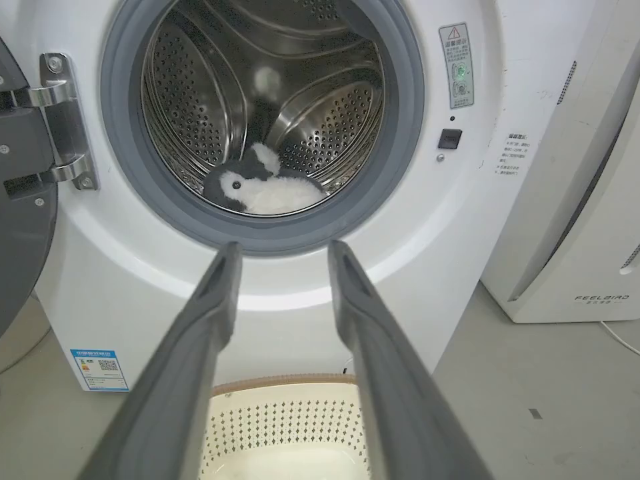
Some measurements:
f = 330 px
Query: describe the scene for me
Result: The gripper is facing a white front-loading machine with its round door open to the left. Below the opening is a cream perforated basket, and a white appliance stands on the right. The floor is plain and grey.
Query: Of the plush toy at (267, 192) and the spot at (259, 100), which sits deeper in the scene?
Result: the spot at (259, 100)
Query: Depth of the spot at (529, 203) from the viewer in m?
Result: approximately 0.757m
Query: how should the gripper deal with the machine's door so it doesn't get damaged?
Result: Swing it gently about its hinge on the left and don't force it past its stop.
Query: Need depth of the spot at (449, 305) from the camera. (Unit: m)
Result: approximately 0.497m
Query: Camera-to-spot at (501, 393) range in m?
Result: approximately 0.669m
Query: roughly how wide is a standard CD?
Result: A standard CD is 12 cm in diameter.
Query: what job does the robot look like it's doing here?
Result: It looks like it's moving laundry between the machine and the basket, though one frame doesn't show which way.
